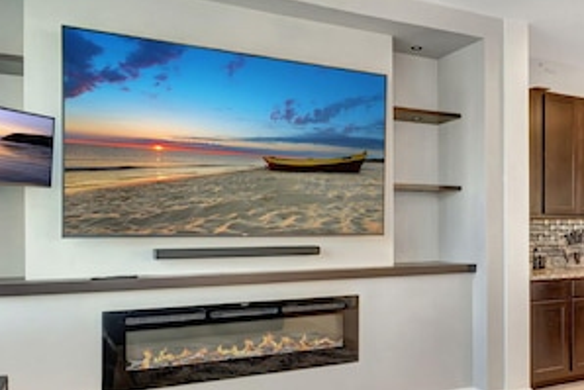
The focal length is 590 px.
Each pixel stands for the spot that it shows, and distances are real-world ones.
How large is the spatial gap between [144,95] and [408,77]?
207cm

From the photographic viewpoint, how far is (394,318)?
13.3 ft

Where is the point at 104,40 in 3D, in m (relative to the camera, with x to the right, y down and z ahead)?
(-0.99, -0.85, 3.61)

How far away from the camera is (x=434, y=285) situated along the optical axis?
4156mm

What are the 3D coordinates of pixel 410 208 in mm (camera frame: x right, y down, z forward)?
(957, 109, 4634)

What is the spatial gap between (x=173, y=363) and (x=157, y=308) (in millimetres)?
352

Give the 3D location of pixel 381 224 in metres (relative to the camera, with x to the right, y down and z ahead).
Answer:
(0.65, 0.21, 4.15)

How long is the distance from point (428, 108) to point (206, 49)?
1.85m

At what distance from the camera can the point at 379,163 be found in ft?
13.7

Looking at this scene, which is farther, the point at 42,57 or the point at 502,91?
the point at 502,91

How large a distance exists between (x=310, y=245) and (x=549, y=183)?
90.2 inches

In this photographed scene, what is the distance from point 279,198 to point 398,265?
103 centimetres

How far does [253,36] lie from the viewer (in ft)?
13.1

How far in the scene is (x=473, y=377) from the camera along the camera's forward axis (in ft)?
13.9

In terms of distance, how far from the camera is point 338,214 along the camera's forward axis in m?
4.06

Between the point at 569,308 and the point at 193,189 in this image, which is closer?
the point at 193,189

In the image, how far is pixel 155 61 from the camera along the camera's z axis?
12.2 feet

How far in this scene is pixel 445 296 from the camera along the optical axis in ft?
13.7

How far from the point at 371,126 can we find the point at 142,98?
4.84 ft

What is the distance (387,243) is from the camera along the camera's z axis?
421cm

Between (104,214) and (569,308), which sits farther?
(569,308)
